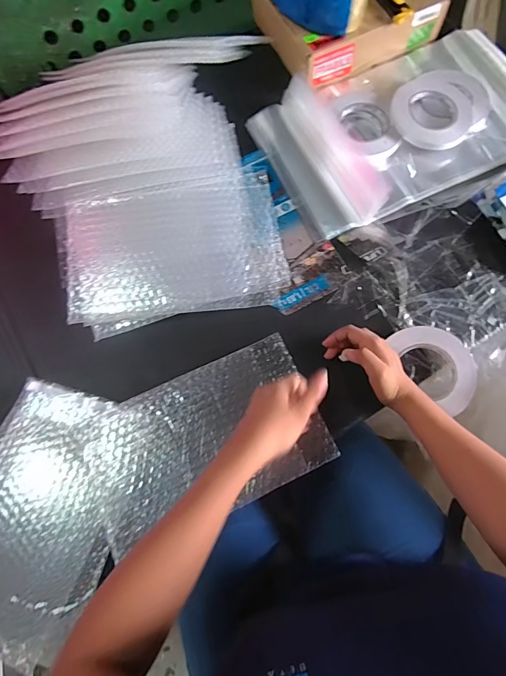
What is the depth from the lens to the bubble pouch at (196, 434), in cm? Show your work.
Edges: (102, 523), (323, 420)
Physical span across the line of sight ~ 31.9 cm
Apparent span = sqrt((323 - 102)**2 + (523 - 420)**2) = 244 px
Focal length ~ 390 px
Distance from the camera = focal length * physical span / apparent span = 390 * 31.9 / 244 = 51.0 cm
